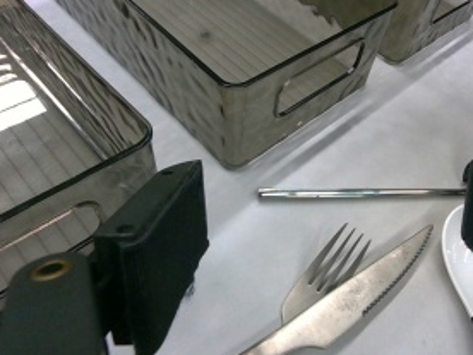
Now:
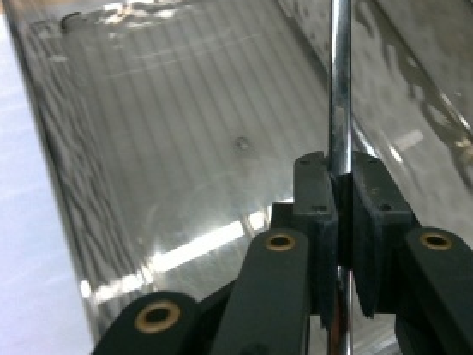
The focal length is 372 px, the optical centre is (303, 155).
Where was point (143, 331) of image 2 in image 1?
on the gripper
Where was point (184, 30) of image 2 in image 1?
out of view
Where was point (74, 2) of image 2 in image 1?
out of view
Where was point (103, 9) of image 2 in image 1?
out of view
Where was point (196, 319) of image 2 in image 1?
on the gripper
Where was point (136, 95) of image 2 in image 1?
out of view
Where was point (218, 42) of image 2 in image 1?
out of view
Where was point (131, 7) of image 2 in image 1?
out of view
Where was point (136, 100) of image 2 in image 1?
out of view
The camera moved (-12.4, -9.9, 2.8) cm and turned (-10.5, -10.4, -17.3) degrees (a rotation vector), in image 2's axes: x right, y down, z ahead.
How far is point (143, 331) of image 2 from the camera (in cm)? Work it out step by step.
Same point in image 1: it moves with the camera, so can't triangulate
Depth by eye ≈ 5.3 cm
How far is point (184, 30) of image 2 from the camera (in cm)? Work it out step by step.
Same point in image 1: out of view, so can't triangulate
Depth by eye ≈ 24.7 cm
